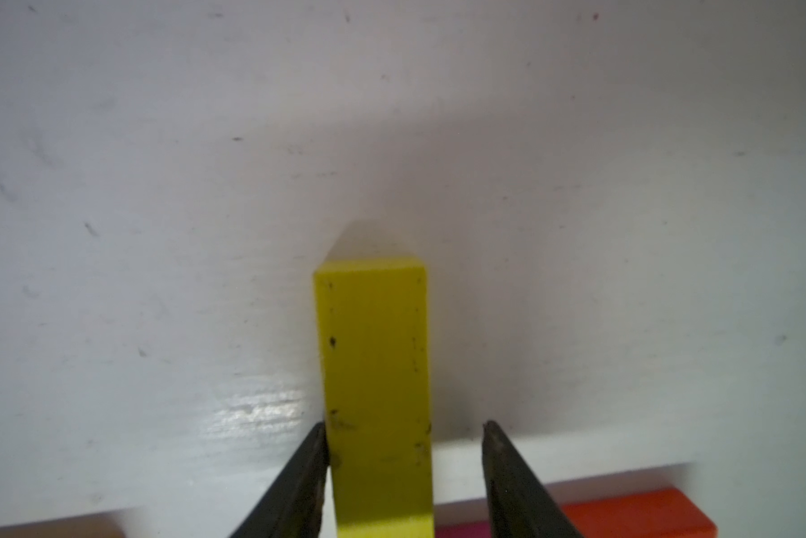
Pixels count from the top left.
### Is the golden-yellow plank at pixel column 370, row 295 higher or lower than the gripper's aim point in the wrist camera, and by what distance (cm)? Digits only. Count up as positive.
+4.9

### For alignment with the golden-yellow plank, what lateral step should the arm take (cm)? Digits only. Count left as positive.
+0.8

